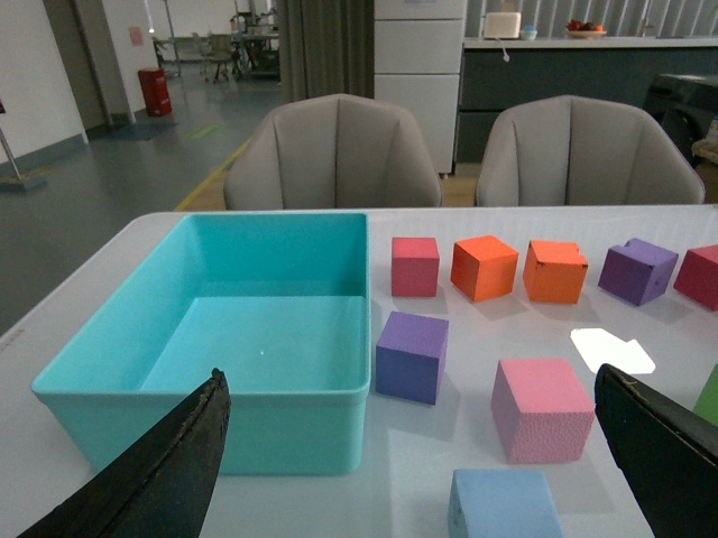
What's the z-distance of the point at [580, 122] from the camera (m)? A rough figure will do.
1.03 metres
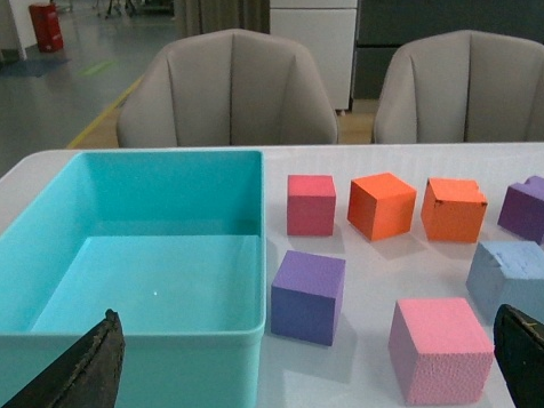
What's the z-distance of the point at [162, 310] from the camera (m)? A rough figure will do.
0.47 metres
